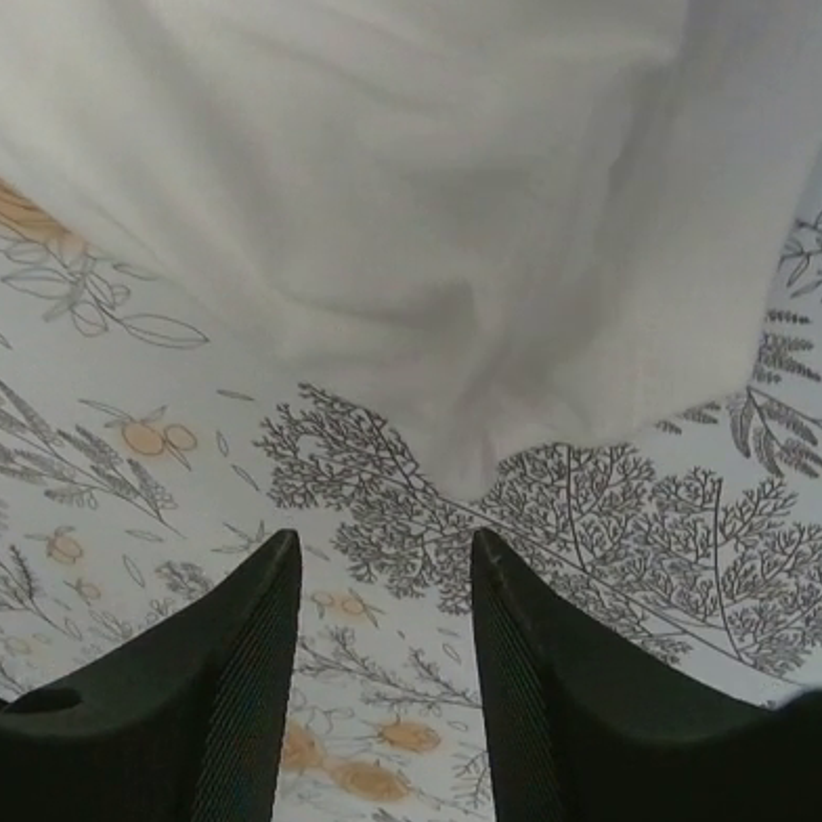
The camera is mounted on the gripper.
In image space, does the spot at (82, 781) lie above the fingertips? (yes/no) No.
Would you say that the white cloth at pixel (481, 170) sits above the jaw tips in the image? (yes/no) Yes.
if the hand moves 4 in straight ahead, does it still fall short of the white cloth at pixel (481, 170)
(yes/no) No.
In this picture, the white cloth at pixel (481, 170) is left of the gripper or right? The answer is right.
